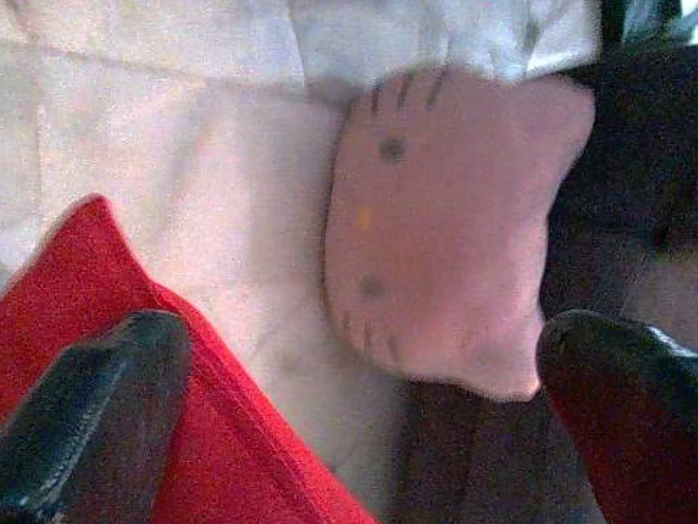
Query: distance the spot at column 241, row 226 and the spot at column 210, row 52
Answer in centimeters.
Result: 21.0 centimeters
Query: distance the spot at column 258, row 177 and the spot at column 456, row 504
Answer in centimeters.
Result: 59.4 centimeters
Query: distance the spot at column 131, row 89 and the spot at column 402, row 279
Answer in centimeters.
Result: 38.9 centimeters
